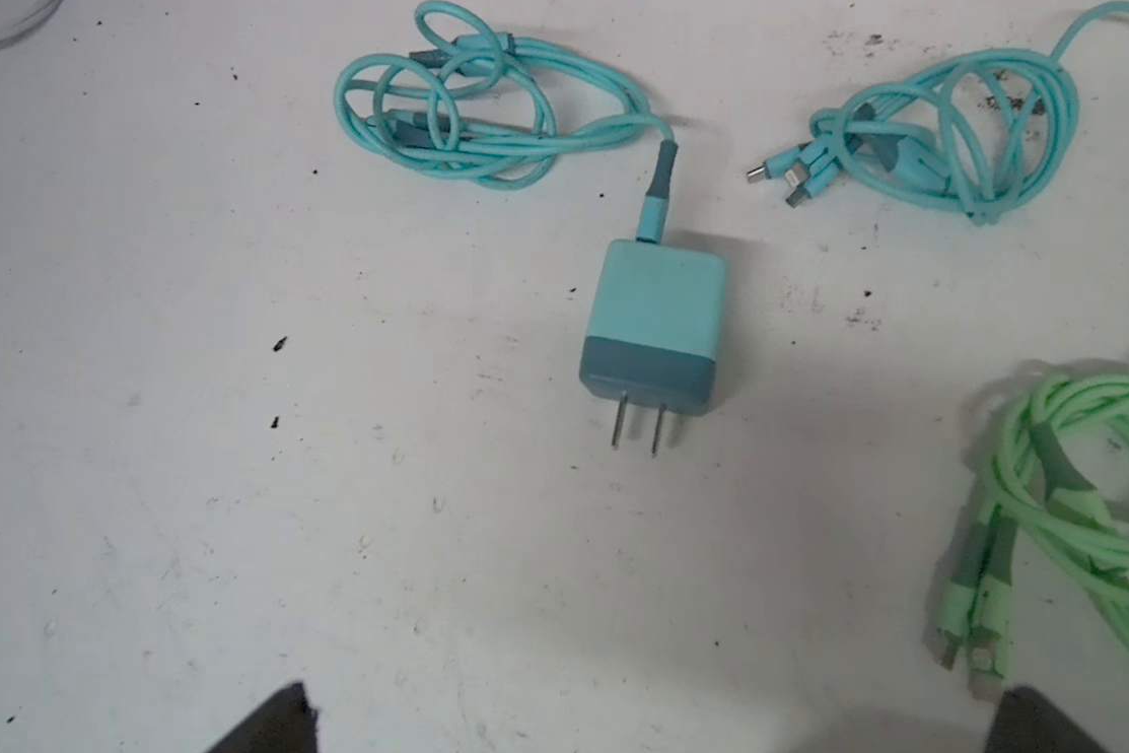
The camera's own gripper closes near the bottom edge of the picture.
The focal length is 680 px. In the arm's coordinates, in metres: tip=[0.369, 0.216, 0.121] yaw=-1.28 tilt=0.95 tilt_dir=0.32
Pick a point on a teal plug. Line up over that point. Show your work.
Teal plug: at (653, 329)
Where the gripper would land: (672, 721)
Offset right in the image: about -0.006 m
Offset up in the image: about 0.099 m
Image right, in the arm's axes = (cos(yaw), sin(yaw)) = (cos(-1.28), sin(-1.28)) = (0.287, -0.958)
Image up, in the arm's axes = (-sin(yaw), cos(yaw)) = (0.958, 0.287)
Move = offset right * image right + offset up * image up = -0.006 * (0.287, -0.958) + 0.099 * (0.958, 0.287) = (0.093, 0.034) m
Goal = tip + move = (0.369, 0.216) + (0.093, 0.034) = (0.462, 0.250) m
Length of the move = sqrt(0.093^2 + 0.034^2) = 0.099 m
Lined up before moving (within 0.02 m)? 0.099 >= 0.02, so no
